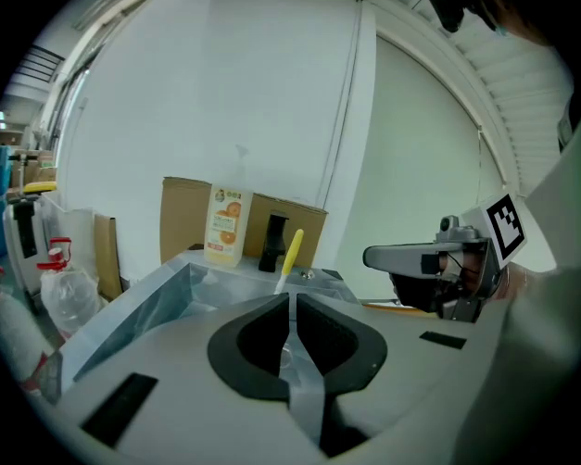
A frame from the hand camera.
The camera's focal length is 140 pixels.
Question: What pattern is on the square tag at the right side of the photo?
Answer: A blocky black and white marker

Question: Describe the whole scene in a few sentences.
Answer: A wide-angle view looks past a dark gripper towards a shallow grey, shiny-lined tray holding a bottle with orange fruit on its label, a dark upright object and a yellow stick-like object. Brown cardboard stands behind them against a pale wall. Another gripper device with a black and white marker is on the right, and plastic bags and other clutter are on the left.

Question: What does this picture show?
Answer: It shows a gripper's view of a bottle and a few other items in front of cardboard and a pale wall, with a second gripper device to the right.

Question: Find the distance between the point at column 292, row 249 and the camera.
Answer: Roughly 225 millimetres

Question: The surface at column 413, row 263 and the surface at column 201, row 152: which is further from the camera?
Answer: The surface at column 201, row 152

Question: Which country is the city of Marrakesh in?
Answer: Marrakesh is in Morocco.

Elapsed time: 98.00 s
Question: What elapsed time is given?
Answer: The elapsed time given is 98.00 s.

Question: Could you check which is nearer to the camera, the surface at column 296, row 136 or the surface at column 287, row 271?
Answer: The surface at column 287, row 271

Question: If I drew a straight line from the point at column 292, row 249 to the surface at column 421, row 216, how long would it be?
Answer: Roughly 1013 millimetres

